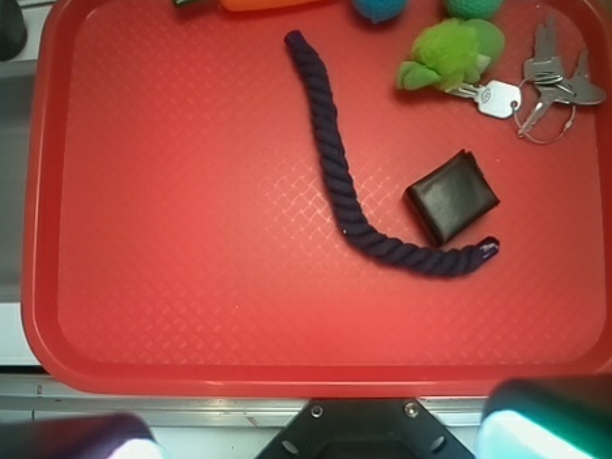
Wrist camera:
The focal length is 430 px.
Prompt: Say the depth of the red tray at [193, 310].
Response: 28.7 cm.

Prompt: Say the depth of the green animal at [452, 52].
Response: 26.3 cm.

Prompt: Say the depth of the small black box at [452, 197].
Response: 27.2 cm.

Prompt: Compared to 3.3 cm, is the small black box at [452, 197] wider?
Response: Yes.

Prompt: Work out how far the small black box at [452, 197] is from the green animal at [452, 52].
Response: 9.0 cm.

